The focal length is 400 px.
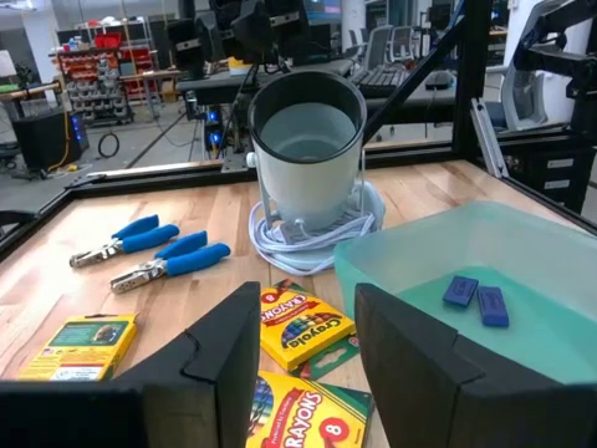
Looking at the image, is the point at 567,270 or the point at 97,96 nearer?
the point at 567,270

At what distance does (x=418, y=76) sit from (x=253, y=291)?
27.20 inches

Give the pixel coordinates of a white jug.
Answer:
(305, 149)

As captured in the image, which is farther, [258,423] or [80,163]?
[80,163]

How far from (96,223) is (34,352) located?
283mm

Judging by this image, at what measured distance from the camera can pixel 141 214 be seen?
60.5 centimetres

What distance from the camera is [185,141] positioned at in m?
3.49

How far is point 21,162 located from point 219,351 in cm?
428.4

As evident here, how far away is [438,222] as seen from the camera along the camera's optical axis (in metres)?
0.39

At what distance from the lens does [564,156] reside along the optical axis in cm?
73.4

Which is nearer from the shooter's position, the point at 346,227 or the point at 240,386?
the point at 240,386

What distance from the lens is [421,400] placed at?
70 millimetres

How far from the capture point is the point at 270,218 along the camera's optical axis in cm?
43.4

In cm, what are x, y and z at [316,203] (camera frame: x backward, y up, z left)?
(-40.1, 2.0, -1.7)

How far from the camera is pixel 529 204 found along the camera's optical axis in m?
0.54

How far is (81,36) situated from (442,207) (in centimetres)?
469.7

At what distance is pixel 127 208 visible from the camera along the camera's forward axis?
0.63 metres

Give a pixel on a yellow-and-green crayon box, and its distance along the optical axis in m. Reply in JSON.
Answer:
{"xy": [81, 347], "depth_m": 0.325}

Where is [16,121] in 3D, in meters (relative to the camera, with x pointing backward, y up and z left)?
(-3.194, 0.861, 2.360)
